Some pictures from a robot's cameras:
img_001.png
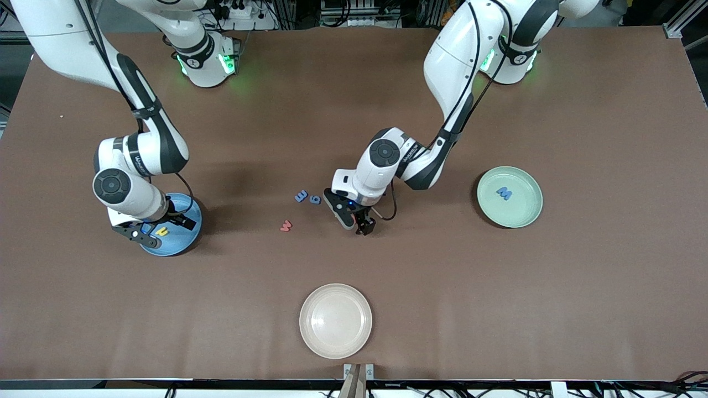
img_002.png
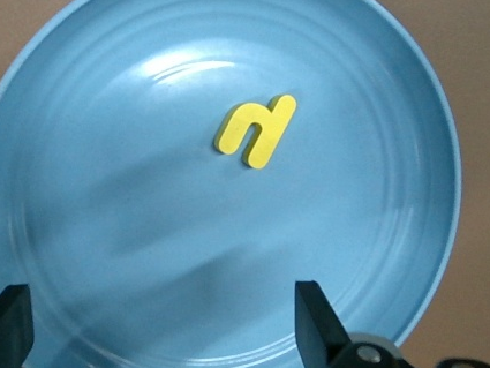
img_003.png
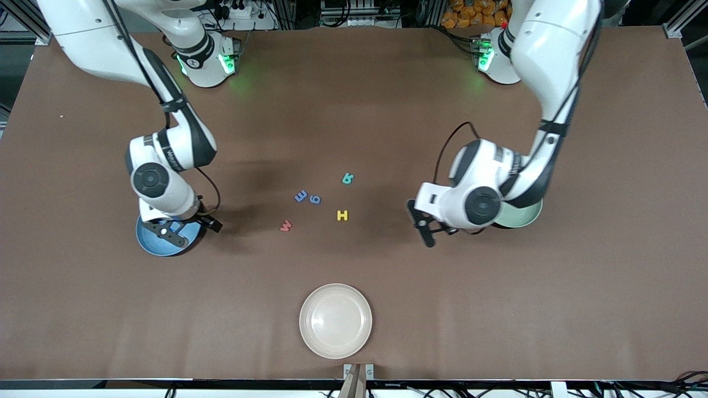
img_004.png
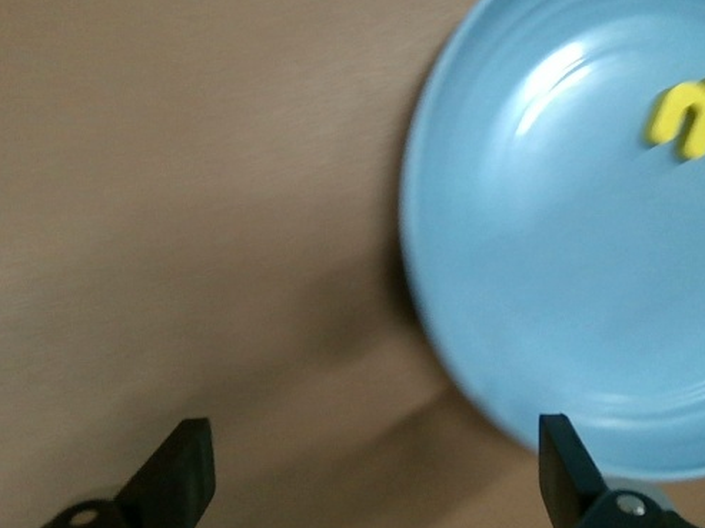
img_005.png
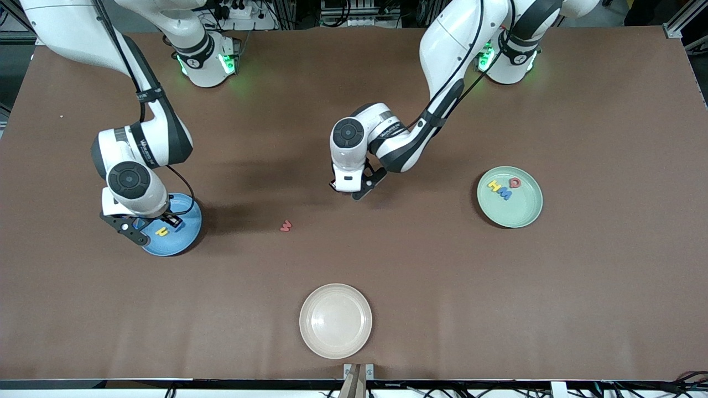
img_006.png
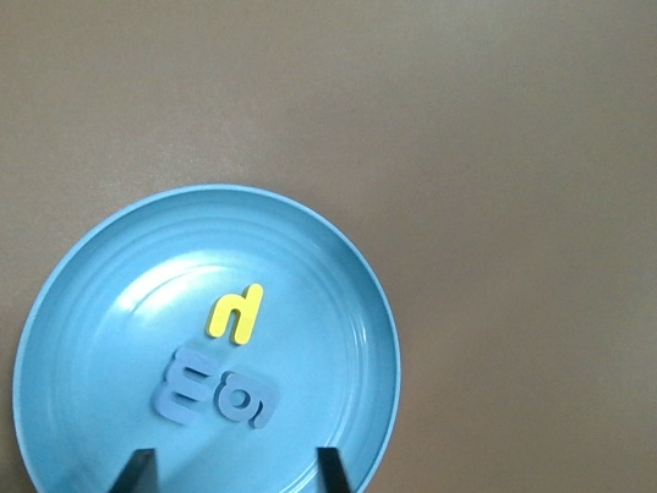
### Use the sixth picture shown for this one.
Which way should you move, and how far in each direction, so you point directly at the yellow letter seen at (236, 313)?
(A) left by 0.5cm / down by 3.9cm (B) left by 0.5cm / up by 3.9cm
(B)

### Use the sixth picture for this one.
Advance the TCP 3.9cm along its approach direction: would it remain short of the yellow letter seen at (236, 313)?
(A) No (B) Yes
(B)

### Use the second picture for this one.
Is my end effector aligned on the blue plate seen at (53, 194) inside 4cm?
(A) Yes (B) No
(B)

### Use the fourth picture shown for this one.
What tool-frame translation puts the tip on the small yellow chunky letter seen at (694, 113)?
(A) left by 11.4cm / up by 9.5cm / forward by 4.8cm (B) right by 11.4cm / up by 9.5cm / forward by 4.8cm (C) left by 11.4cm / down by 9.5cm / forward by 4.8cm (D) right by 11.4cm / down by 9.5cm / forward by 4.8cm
(B)

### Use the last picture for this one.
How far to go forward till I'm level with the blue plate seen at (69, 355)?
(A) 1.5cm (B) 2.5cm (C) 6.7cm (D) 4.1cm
(C)

